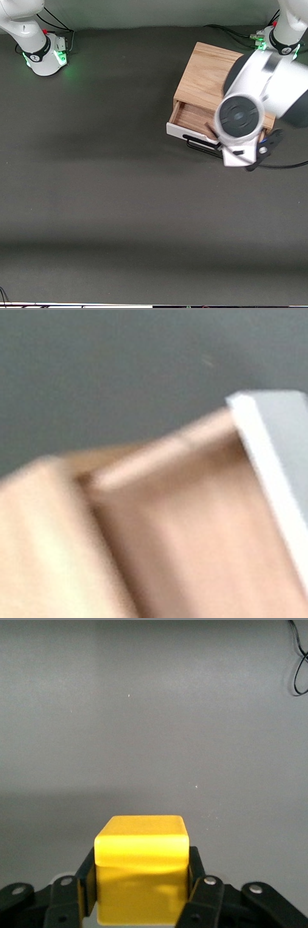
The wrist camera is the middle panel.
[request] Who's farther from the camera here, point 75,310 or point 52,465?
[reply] Point 75,310, it's more distant.
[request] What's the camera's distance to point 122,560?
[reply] Close to 38.0cm.
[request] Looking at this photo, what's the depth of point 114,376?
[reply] I'd estimate 53.5cm.
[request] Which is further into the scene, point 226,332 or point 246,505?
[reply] That would be point 226,332.
